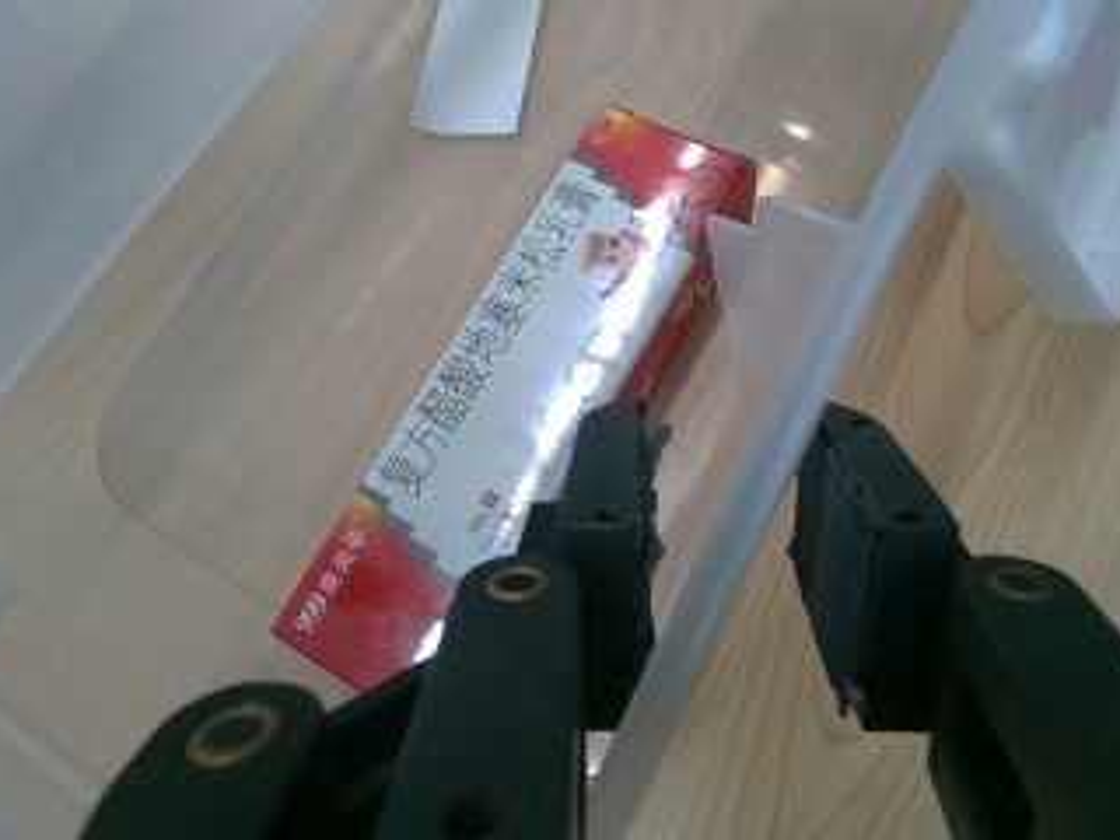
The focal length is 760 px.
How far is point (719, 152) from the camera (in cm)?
17.1
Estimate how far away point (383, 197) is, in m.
0.21
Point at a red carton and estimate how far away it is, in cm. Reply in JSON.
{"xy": [572, 334], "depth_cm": 16.4}
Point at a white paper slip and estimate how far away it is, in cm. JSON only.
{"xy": [474, 75], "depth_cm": 22.3}
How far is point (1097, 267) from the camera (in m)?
0.10
